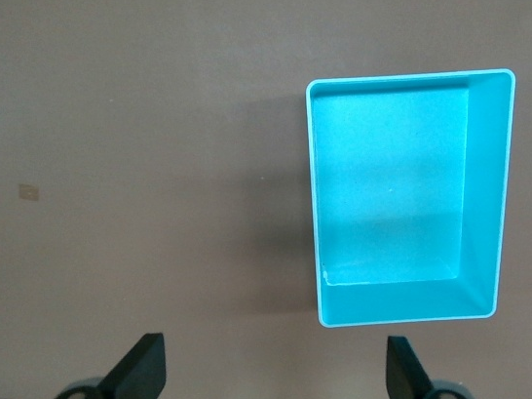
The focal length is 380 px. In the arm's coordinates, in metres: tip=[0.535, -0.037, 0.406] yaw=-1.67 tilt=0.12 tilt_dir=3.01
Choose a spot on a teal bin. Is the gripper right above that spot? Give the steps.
Teal bin: at (409, 148)
Going straight down, the gripper lands at: (295, 185)
Offset right in the image ≈ 0.167 m
Offset up in the image ≈ 0.052 m
Image right, in the arm's axes = (cos(yaw), sin(yaw)) = (cos(-1.67), sin(-1.67)) = (-0.099, -0.995)
Image up, in the arm's axes = (-sin(yaw), cos(yaw)) = (0.995, -0.099)
Move = offset right × image right + offset up × image up = 0.167 × (-0.099, -0.995) + 0.052 × (0.995, -0.099) = (0.035, -0.171) m
New position = tip + move = (0.535, -0.037) + (0.035, -0.171) = (0.570, -0.208) m
Length of the move = √(0.035² + (-0.171)²) = 0.175 m
Lined up (within 0.02 m)? 0.175 ≥ 0.02, so no
